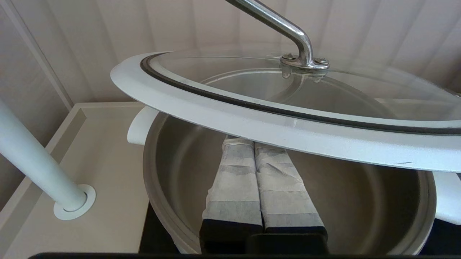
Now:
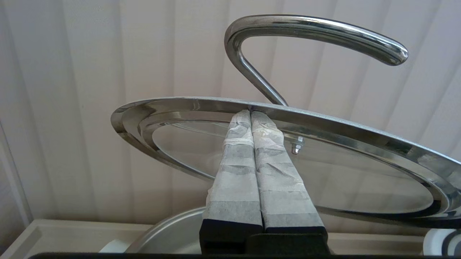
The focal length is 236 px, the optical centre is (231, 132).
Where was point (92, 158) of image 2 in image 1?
[112, 33]
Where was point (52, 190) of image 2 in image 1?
[82, 73]
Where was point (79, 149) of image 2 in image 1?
[96, 22]
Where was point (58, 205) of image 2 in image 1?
[91, 89]
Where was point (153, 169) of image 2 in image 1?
[175, 40]
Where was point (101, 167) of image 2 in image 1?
[123, 42]
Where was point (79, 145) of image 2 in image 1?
[94, 16]
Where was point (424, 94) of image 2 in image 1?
out of view
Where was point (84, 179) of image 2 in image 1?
[109, 58]
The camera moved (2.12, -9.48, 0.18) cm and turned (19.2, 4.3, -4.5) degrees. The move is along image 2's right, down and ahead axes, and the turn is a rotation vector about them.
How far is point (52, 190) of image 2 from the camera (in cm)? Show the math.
Match in image 1: (82, 73)
Lens distortion: small
Without the rotation = (82, 73) rotated by (-19.2, -4.3, 4.5) degrees = (64, 140)
Disparity in y = 140 - 190 = -50 px
Pixels from centre = 140 - 132 = 8 px
Depth = (focal length × move down - pixels from centre × move ahead) / disparity = (236 × (-9.48) - 8 × 0.18) / (-50) = (-2237.28 - 1.44) / (-50) = -2238.72 / (-50) = 44.8 cm
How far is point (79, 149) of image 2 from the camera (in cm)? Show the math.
Match in image 1: (96, 22)
Lens distortion: small
Without the rotation = (96, 22) rotated by (-19.2, -4.3, 4.5) degrees = (92, 95)
Disparity in y = 95 - 149 = -54 px
Pixels from centre = 95 - 132 = -37 px
Depth = (focal length × move down - pixels from centre × move ahead) / disparity = (236 × (-9.48) - (-37) × 0.18) / (-54) = (-2237.28 - (-6.66)) / (-54) = -2230.62 / (-54) = 41.3 cm
